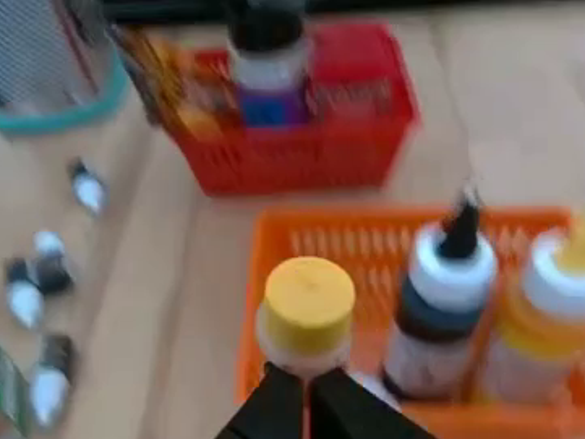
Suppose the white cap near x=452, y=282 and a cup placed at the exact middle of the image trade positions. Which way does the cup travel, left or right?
right
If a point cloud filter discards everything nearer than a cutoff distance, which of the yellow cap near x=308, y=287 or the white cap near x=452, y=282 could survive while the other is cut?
the white cap
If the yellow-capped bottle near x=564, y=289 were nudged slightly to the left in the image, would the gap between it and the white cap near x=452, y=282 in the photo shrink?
yes
